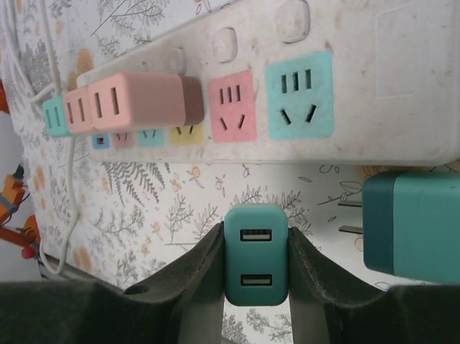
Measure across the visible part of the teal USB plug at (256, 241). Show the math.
Real size: about 4.1 cm
Edges: (256, 204), (256, 306)
Size in pixels = 306 - 204 = 102 px
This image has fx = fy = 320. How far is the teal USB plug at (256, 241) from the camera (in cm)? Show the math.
Depth = focal length * real size / size in pixels = 320 * 4.1 / 102 = 12.9 cm
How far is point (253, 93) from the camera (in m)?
0.153
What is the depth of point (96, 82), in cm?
16.0
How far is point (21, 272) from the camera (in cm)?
65.6
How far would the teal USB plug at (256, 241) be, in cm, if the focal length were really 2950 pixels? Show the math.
Depth = focal length * real size / size in pixels = 2950 * 4.1 / 102 = 118.6 cm
